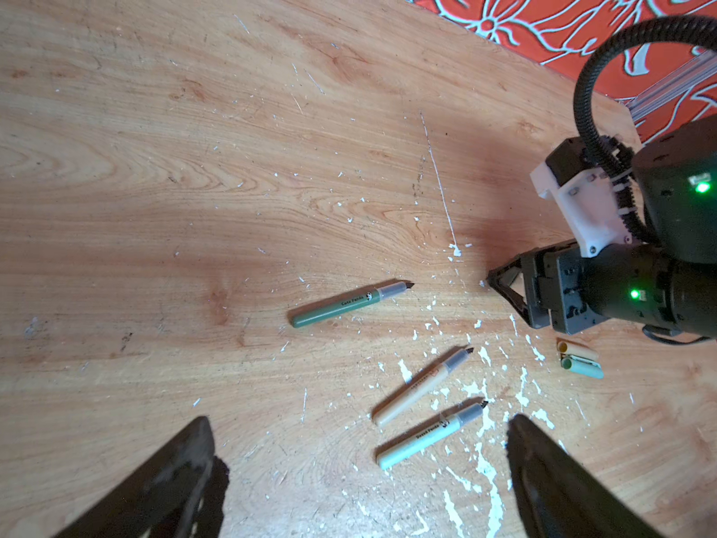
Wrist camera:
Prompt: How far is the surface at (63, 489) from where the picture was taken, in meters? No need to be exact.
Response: Roughly 0.17 m

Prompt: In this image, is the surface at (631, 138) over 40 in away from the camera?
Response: No

